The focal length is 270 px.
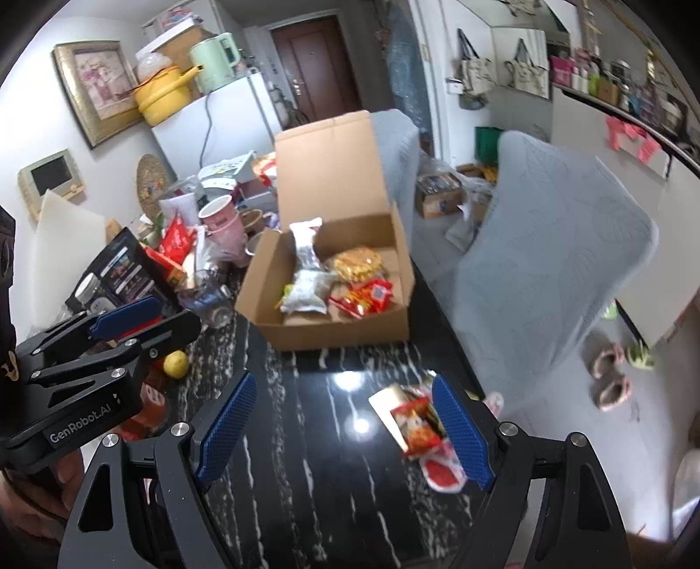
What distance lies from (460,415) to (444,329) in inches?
13.90

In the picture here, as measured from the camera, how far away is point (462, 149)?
68.88 inches

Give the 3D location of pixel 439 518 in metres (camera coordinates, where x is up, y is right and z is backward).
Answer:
(-0.273, 0.119, -0.238)

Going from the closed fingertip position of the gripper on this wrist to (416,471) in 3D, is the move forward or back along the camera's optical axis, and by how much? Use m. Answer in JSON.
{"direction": "forward", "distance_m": 0.159}

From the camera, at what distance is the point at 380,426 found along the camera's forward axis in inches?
13.44

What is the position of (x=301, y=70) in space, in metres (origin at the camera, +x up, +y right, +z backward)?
(3.016, -0.573, -2.569)

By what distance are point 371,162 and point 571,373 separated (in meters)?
1.211

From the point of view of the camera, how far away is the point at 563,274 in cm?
42.3

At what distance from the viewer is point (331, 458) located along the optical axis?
326mm

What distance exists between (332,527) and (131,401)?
0.326m

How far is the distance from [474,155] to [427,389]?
221.3 centimetres

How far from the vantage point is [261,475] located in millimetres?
324

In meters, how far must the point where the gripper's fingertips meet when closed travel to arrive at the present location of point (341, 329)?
0.254

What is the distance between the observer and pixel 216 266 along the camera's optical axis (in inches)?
21.21

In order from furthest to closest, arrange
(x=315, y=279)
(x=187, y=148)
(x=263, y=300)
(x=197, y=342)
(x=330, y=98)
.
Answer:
(x=330, y=98) > (x=187, y=148) > (x=197, y=342) > (x=315, y=279) > (x=263, y=300)

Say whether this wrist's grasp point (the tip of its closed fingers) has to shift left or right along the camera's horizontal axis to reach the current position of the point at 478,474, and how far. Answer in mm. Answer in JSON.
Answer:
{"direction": "right", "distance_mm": 39}

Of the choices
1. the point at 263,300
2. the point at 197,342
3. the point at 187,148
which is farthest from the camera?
the point at 187,148

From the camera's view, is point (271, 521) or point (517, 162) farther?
point (517, 162)

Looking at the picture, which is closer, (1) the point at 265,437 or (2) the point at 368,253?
(1) the point at 265,437

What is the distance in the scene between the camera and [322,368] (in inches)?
16.55

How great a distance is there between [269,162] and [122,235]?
36.6 cm

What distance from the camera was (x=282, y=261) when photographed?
0.532 meters

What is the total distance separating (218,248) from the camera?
53.4 centimetres

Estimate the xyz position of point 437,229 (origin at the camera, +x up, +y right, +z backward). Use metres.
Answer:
(0.456, 0.608, -1.657)

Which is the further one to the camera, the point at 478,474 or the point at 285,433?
the point at 285,433

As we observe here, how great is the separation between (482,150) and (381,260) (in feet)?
6.221

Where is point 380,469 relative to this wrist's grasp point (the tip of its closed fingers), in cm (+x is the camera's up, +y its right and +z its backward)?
(-18.7, 4.6, -17.3)
